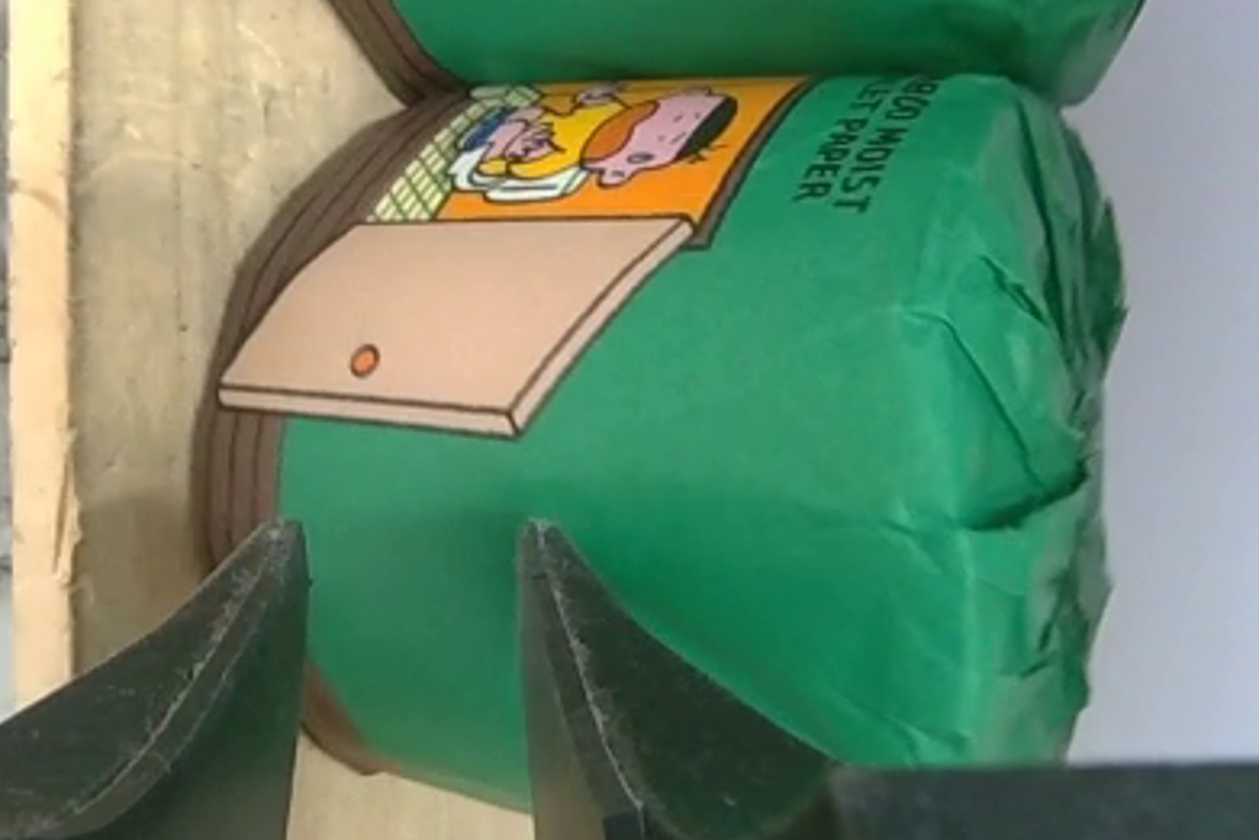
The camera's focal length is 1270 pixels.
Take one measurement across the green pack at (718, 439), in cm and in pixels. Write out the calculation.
Physical size ≈ 12.3 cm
Opposite edges: (200, 448), (1098, 434)
Size in the image = √((1098 − 200)² + (448 − 434)²) = 898 px
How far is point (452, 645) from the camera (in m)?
0.167
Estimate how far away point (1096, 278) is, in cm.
16.1
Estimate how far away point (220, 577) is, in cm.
12.5
